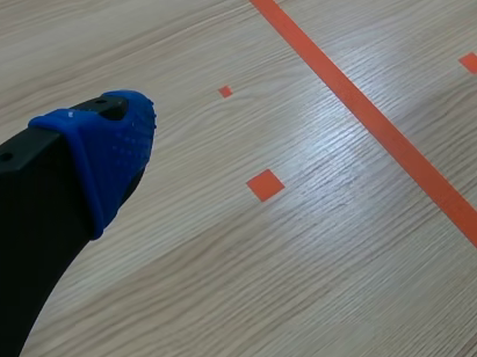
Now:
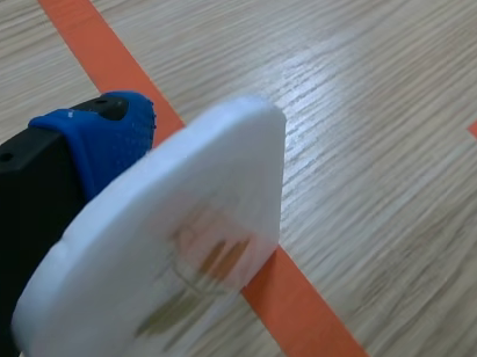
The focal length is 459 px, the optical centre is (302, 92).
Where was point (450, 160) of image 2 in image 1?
[448, 72]
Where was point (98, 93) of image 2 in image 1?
[282, 39]
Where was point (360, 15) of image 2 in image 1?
[406, 7]
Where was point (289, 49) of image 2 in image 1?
[370, 22]
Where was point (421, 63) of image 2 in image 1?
[437, 30]
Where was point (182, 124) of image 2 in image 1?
[322, 52]
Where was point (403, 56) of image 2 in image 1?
[428, 27]
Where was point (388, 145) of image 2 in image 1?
[417, 65]
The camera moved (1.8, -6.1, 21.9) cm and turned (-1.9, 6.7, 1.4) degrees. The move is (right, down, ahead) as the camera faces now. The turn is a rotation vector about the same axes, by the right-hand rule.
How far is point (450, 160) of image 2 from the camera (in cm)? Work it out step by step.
Same point in image 1: (448, 72)
Lens distortion: small
With the camera's turn undone = (448, 72) rotated by (1.9, -6.7, -1.4) degrees = (390, 55)
Disparity in y = 55 - 160 = -105 px
Pixels from centre = 55 - 92 = -37 px
Depth = (focal length · move down - pixels from centre · move ahead) / disparity = (459 · (-6.1) - (-37) · 21.9) / (-105) = (-2799.9 - (-810.3)) / (-105) = -1989.6 / (-105) = 18.9 cm
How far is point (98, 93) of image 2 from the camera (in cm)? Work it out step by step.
Same point in image 1: (282, 39)
Lens distortion: small
With the camera's turn undone = (282, 39) rotated by (1.9, -6.7, -1.4) degrees = (226, 24)
Disparity in x = 226 - 98 = 128 px
Pixels from centre = 226 - 302 = -76 px
Depth = (focal length · move right - pixels from centre · move ahead) / disparity = (459 · 1.8 - (-76) · 21.9) / 128 = (826.2 - (-1664.4)) / 128 = 2490.6 / 128 = 19.5 cm
